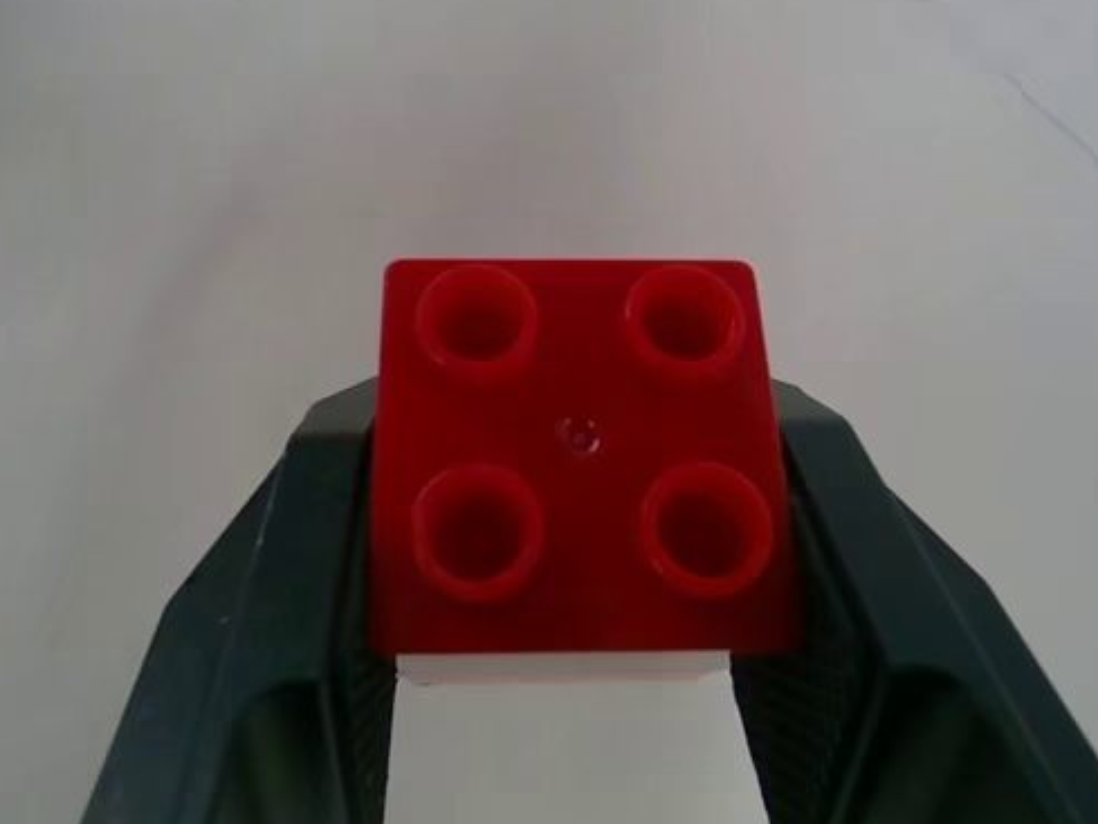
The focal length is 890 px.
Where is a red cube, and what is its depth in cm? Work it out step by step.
Location: (580, 492)
Edge pixels: (372, 458), (779, 455)
Span in pixels = √((779 − 372)² + (458 − 455)²) = 407 px
True span ≈ 3.2 cm
Depth = focal length × true span ÷ span in pixels = 890 × 3.2 ÷ 407 = 7.0 cm
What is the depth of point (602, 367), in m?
0.072
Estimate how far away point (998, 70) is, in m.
0.281
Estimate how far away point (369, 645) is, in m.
0.064
